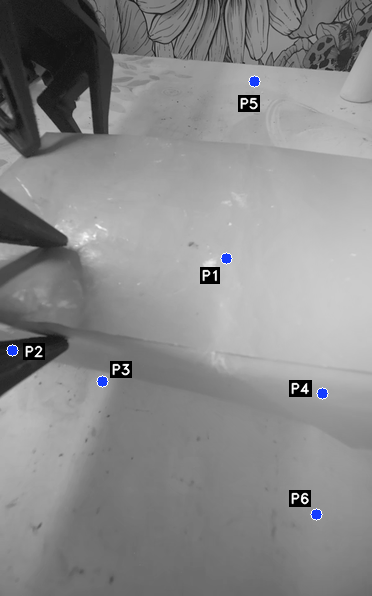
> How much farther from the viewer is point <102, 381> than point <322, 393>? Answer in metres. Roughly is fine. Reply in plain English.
About 0.06 m.
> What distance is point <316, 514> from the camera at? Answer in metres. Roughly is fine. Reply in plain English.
About 0.11 m from the camera.
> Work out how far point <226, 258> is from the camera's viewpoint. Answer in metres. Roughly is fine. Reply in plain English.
Close to 0.09 m.
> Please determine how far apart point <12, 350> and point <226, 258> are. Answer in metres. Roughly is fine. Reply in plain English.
Close to 0.08 m.
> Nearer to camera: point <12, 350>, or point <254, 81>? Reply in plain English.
Point <12, 350> is in front.
